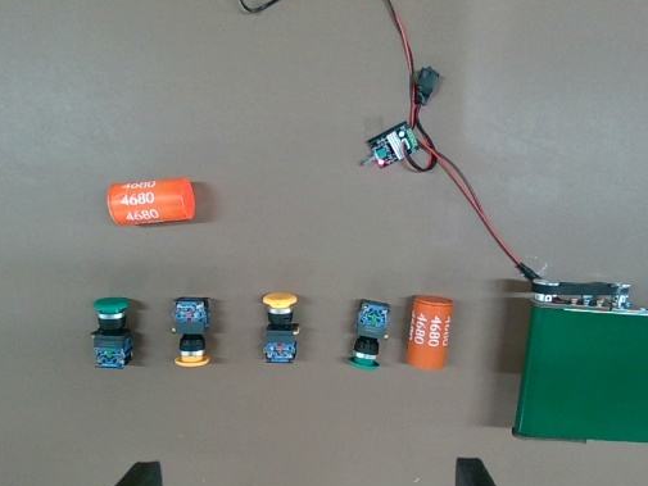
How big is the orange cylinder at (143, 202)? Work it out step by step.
Real span ≈ 8.9 cm
Opposite edges: (108, 205), (194, 198)
Span in the image = √((194 - 108)² + (205 - 198)²) = 86 px
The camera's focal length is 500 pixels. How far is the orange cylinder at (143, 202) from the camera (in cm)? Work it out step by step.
Depth = focal length × real span / span in the image = 500 × 8.9 / 86 = 51.7 cm
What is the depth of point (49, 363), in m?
0.60
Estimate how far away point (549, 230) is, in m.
0.59
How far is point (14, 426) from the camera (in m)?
0.61
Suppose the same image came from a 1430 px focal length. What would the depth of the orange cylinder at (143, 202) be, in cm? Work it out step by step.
Depth = focal length × real span / span in the image = 1430 × 8.9 / 86 = 148.0 cm
